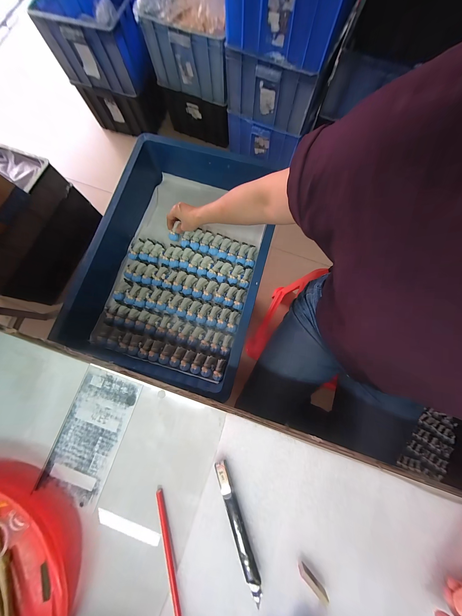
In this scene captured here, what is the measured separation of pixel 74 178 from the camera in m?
1.297

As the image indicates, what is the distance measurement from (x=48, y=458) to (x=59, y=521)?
7.1 centimetres

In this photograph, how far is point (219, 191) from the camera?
0.616 meters

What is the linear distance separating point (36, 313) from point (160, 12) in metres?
1.477

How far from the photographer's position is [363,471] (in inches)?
9.29

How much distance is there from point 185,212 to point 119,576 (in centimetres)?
60.7

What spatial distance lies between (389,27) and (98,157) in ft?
5.120

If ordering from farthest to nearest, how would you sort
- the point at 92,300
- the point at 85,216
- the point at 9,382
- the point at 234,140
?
the point at 234,140 > the point at 85,216 > the point at 92,300 > the point at 9,382

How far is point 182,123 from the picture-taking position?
3.951 feet

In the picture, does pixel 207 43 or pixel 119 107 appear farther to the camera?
pixel 119 107

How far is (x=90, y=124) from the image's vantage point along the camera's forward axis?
4.101ft

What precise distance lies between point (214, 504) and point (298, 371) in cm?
28.1

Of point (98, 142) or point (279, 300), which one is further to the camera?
point (98, 142)

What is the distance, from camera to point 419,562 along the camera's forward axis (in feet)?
0.743

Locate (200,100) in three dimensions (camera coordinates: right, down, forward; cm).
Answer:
(-16.4, -110.6, 104.6)

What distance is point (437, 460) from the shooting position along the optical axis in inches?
34.01

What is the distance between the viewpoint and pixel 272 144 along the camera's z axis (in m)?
1.096

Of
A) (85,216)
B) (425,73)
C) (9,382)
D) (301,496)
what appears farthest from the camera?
(85,216)

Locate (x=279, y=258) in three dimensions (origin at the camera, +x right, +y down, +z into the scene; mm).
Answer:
(295, -302, 1193)

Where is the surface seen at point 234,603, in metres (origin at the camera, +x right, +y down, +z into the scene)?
(0.004, 0.323, 0.215)

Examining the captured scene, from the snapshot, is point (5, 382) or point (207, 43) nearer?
point (5, 382)

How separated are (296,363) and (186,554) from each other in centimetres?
33.2

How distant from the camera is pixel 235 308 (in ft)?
1.754
